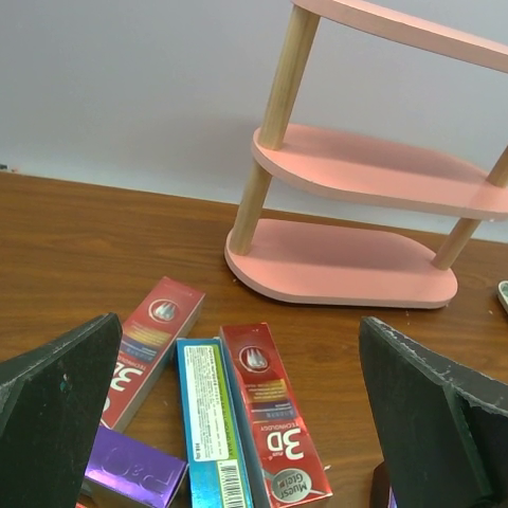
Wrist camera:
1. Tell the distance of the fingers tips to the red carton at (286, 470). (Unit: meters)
0.261 meters.
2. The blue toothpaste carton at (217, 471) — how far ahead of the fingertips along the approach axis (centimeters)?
1.3 centimeters.
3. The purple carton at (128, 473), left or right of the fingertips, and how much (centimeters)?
Left by 9.2 centimeters.
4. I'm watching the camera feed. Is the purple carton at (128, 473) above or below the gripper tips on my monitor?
Below.
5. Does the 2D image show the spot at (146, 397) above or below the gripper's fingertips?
Below.
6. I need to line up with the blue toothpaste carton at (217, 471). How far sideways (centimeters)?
Left by 2.7 centimeters.
